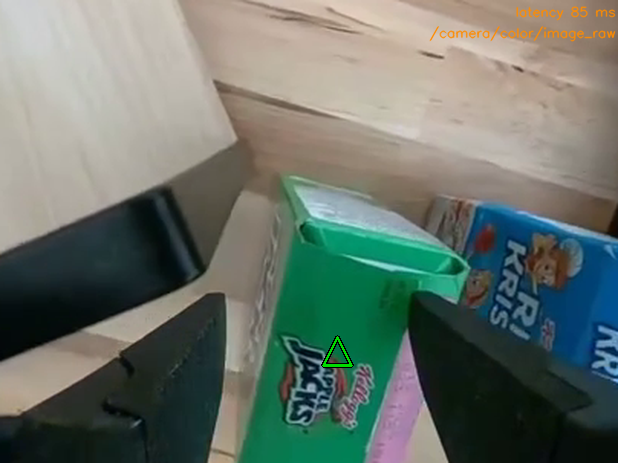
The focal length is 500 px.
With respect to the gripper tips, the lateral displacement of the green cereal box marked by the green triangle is 0.1 in to the right.
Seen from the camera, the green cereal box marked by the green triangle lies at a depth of 4.5 in.
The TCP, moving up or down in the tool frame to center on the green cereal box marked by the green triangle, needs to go 0.4 in down.
